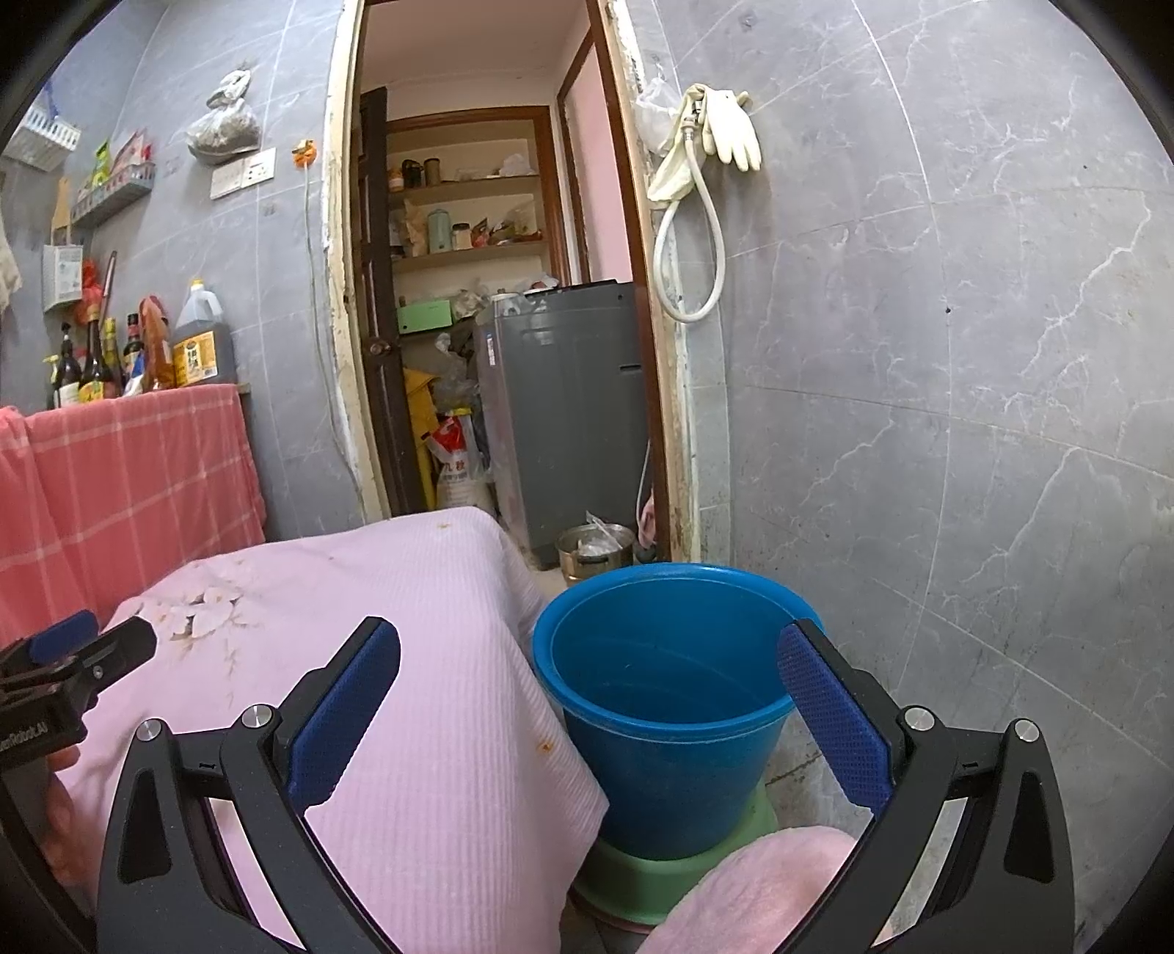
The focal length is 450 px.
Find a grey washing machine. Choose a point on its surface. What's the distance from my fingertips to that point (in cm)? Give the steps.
Where the fingertips would meet: pixel (585, 613), depth: about 12.9 cm
Grey washing machine: pixel (560, 372), depth: about 129.6 cm
Ahead = object depth - fingertip depth = 129.6 - 12.9 = 116.7 cm
Right of the fingertips: about -6.6 cm
Down from the fingertips: about -38.0 cm
Total distance = sqrt(ahead^2 + right^2 + down^2) = sqrt(116.7^2 + (-6.6)^2 + (-38.0)^2) = 122.9 cm
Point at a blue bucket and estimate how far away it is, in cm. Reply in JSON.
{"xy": [658, 657], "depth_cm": 52.3}
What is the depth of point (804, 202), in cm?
60.4
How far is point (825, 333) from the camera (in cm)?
66.7
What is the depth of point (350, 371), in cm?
81.3
